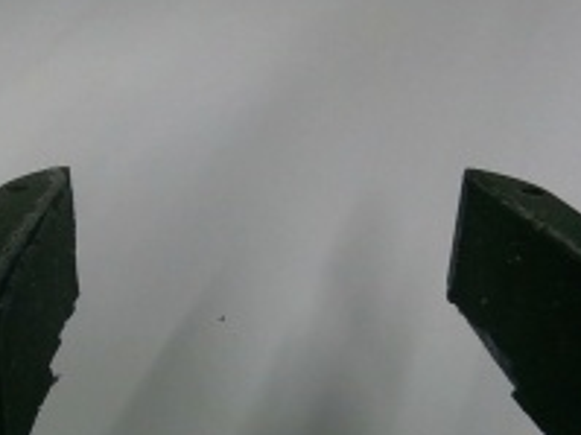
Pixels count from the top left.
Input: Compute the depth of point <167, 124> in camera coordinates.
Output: 16.3 cm
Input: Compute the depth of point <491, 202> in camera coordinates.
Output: 9.1 cm
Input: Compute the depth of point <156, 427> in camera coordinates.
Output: 12.1 cm
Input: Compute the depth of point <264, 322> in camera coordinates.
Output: 13.7 cm
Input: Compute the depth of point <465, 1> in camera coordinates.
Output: 20.7 cm
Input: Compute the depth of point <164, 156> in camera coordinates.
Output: 15.7 cm
